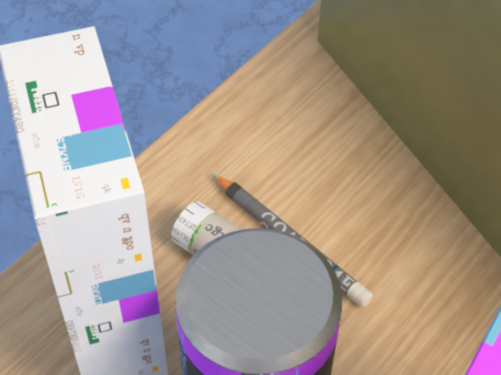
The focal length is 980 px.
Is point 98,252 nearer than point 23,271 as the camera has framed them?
Yes

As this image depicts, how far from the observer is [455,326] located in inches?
20.26

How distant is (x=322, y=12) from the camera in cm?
61.4

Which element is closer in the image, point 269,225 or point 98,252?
point 98,252

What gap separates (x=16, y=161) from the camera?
4.640 feet

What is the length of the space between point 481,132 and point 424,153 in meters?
0.07

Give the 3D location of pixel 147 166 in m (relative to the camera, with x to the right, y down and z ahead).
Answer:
(-0.060, -0.013, 0.575)

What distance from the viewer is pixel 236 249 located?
0.40 meters

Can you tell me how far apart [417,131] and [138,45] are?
3.421 feet

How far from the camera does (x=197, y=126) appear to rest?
1.947ft

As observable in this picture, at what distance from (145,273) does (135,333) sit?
0.151 ft

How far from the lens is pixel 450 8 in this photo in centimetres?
48.6

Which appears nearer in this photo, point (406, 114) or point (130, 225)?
point (130, 225)

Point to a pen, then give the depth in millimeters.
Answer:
(276, 223), 541 millimeters

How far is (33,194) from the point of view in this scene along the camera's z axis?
1.133ft

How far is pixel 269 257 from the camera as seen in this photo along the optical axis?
0.40 meters

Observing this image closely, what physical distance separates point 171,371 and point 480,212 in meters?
0.19

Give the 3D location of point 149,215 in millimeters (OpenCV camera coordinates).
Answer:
(-57, 16, 555)
